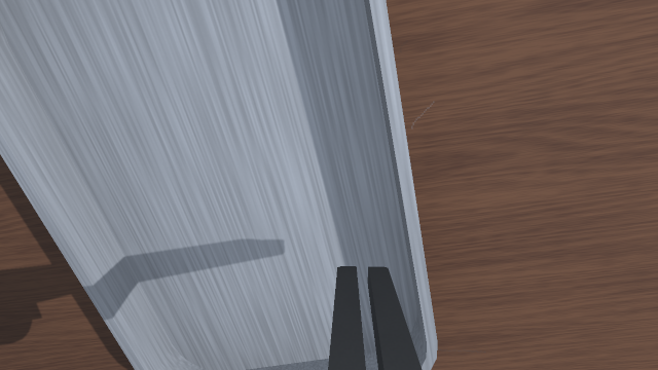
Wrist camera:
Seen from the camera, of the tray seen at column 217, row 170 and the spot at column 41, row 369 the further one is the spot at column 41, row 369.
Seen from the camera, of the spot at column 645, row 117 and the spot at column 105, row 210 the further one is the spot at column 105, row 210.
By my estimate, the spot at column 423, row 293 is fourteen centimetres from the camera.
The vector from the spot at column 645, row 117 to the spot at column 41, row 369 has a length of thirty-three centimetres.
From where the picture was taken, the spot at column 438, row 144 is about fourteen centimetres away.
The depth at the spot at column 532, row 64 is thirteen centimetres.
